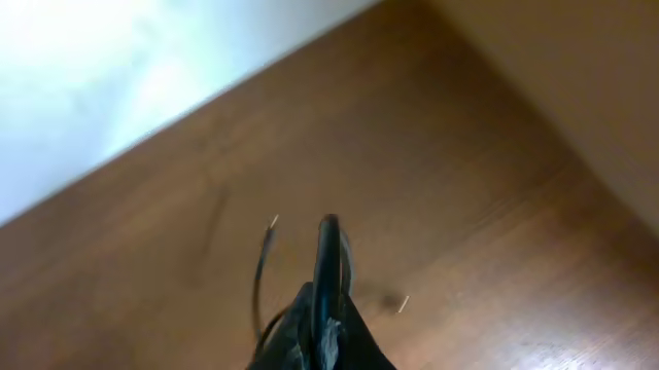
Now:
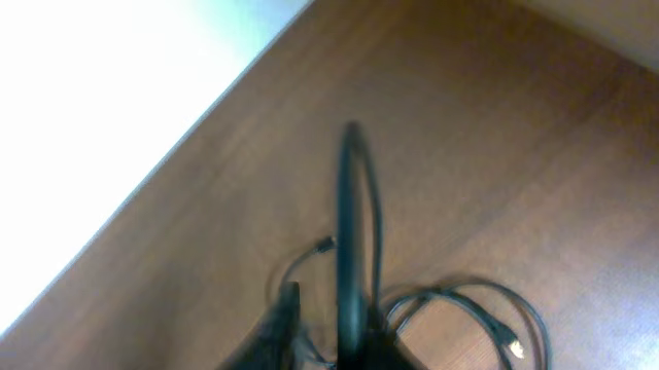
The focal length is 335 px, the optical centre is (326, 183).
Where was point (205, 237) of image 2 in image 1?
[200, 210]
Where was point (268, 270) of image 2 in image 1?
[259, 252]
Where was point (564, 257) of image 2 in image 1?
[503, 284]
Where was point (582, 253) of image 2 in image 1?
[515, 283]
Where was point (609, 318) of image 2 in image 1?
[523, 332]
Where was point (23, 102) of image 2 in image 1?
[67, 43]
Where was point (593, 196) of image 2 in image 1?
[531, 243]
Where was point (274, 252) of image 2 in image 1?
[268, 237]
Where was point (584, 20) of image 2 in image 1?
[551, 111]
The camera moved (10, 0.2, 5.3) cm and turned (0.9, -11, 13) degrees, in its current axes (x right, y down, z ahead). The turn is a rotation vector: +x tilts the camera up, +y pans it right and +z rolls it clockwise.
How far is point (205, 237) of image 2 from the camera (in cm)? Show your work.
In image 1: (200, 210)
Lens distortion: small
With the camera's turn undone = (200, 210) rotated by (-0.9, 11, -13) degrees = (278, 233)
Parallax in x = 278 − 205 = 73 px
Pixels from centre = 278 − 326 = -48 px
Depth = (focal length × move right − pixels from centre × move ahead) / parallax = (335 × 10 − (-48) × 5.3) / 73 = (3350 − (-254.4)) / 73 = 3604.4 / 73 = 49.4 cm
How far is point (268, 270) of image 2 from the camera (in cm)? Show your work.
In image 1: (259, 252)
Lens distortion: small
With the camera's turn undone = (259, 252) rotated by (-0.9, 11, -13) degrees = (341, 262)
Parallax in x = 341 − 268 = 73 px
Pixels from centre = 341 − 326 = 15 px
Depth = (focal length × move right − pixels from centre × move ahead) / parallax = (335 × 10 − 15 × 5.3) / 73 = (3350 − 79.5) / 73 = 3270.5 / 73 = 44.8 cm
